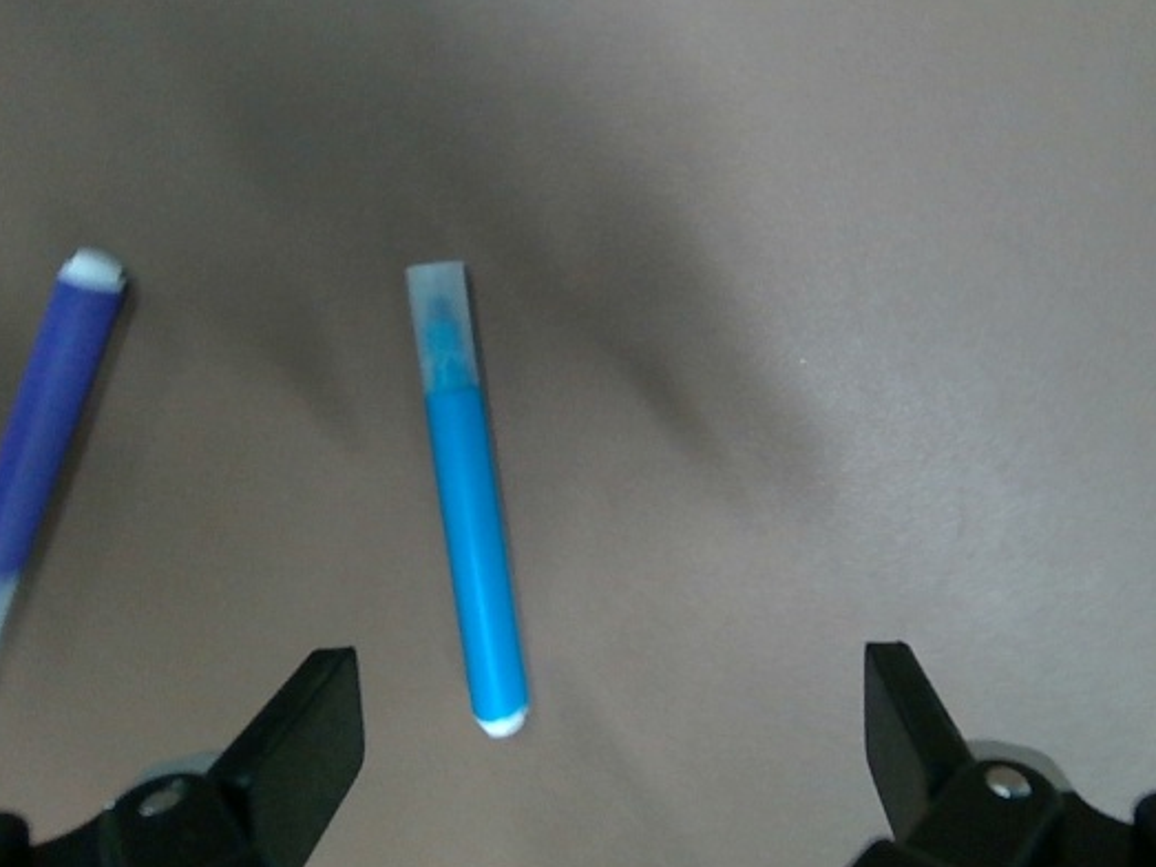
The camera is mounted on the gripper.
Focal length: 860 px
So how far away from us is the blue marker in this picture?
Roughly 231 mm
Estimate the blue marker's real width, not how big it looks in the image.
Roughly 15 mm
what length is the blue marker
Roughly 131 mm
